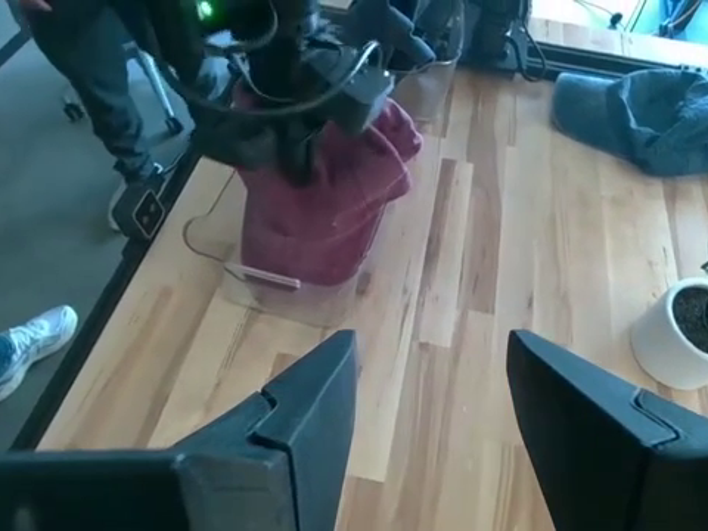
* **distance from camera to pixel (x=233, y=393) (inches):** 19
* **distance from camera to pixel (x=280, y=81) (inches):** 14
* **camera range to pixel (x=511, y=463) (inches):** 17
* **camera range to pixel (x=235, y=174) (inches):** 25
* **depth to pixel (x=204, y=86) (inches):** 13
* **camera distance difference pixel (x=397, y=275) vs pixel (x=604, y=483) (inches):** 19
